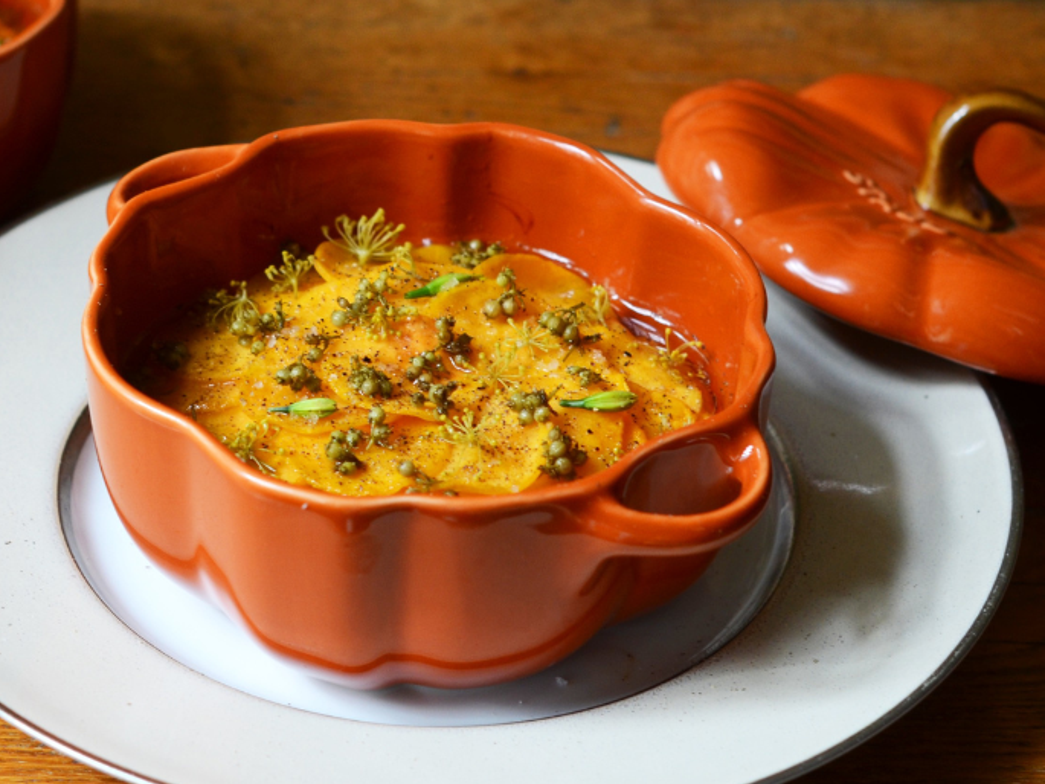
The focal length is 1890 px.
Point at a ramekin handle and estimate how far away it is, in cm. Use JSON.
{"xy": [687, 496], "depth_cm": 37.7}
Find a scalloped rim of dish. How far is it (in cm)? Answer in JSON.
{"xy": [449, 504], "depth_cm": 34.6}
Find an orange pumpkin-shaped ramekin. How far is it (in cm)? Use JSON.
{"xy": [424, 543], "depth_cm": 35.4}
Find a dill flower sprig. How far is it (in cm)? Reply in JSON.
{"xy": [366, 237], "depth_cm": 45.7}
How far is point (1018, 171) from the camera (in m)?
0.52
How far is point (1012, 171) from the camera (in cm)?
52.3
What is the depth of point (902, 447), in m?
0.45
